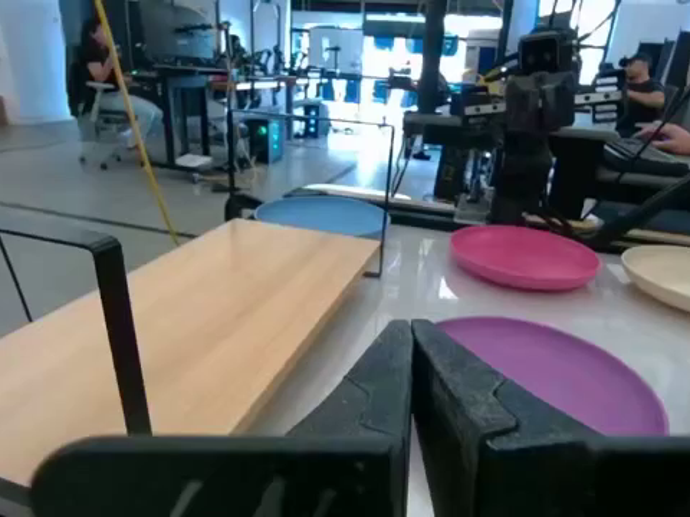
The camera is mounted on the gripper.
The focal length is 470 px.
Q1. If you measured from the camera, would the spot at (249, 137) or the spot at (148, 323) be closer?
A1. Should be the spot at (148, 323).

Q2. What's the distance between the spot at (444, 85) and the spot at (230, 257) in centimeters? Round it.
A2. Looks like 79 cm.

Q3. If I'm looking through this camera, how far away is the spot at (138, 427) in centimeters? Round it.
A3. 20 cm from the camera.

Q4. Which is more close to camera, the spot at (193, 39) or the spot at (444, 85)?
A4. the spot at (444, 85)

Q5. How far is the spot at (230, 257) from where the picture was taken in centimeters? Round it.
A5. 49 cm from the camera.

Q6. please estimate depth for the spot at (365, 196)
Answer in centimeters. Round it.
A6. Roughly 82 cm from the viewpoint.

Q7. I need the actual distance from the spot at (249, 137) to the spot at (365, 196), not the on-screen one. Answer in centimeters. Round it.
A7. Just about 382 cm.

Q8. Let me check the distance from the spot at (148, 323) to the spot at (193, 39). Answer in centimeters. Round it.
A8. Around 397 cm, point to point.

